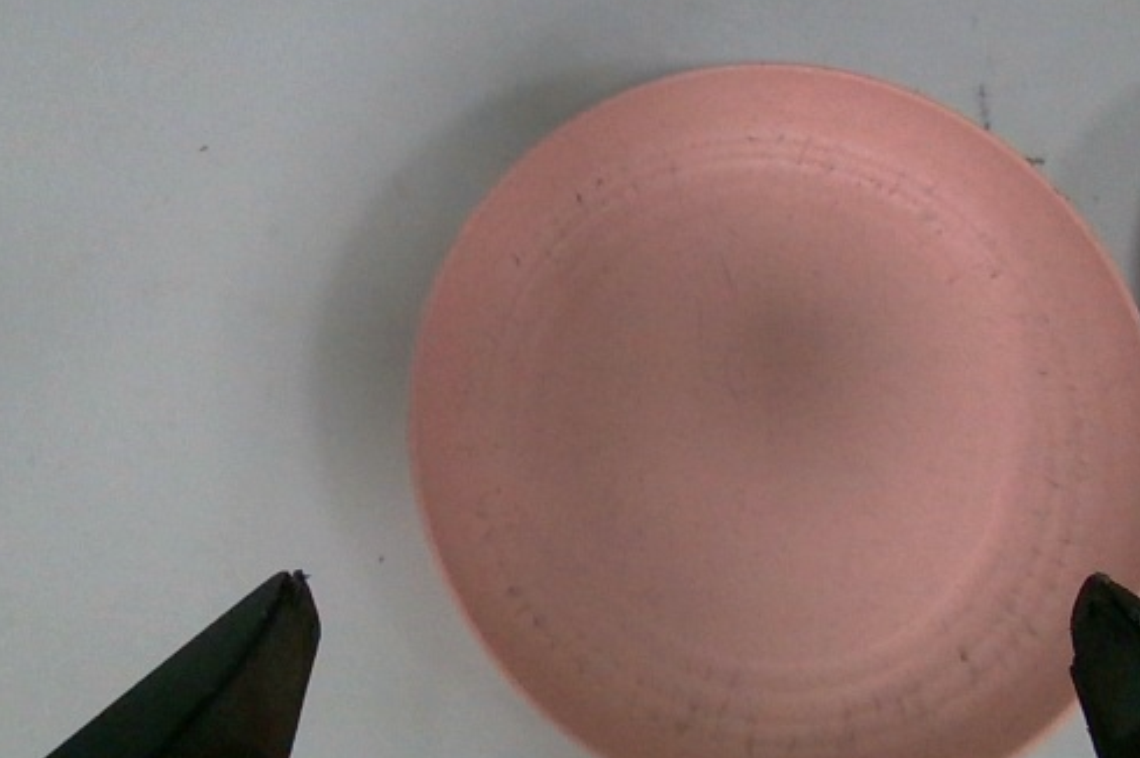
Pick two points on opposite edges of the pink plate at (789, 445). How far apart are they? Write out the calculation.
Actual span ≈ 22.4 cm
Opposite edges: (593, 750), (975, 128)
Apparent span = √((975 - 593)² + (750 - 128)²) = 730 px
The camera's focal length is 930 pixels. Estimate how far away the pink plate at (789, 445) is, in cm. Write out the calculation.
Depth = focal length × actual span / apparent span = 930 × 22.4 / 730 = 28.5 cm
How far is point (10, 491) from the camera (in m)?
0.28
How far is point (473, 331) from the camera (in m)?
0.28
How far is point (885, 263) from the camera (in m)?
0.31
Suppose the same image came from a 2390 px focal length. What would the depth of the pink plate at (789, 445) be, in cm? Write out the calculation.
Depth = focal length × actual span / apparent span = 2390 × 22.4 / 730 = 73.3 cm
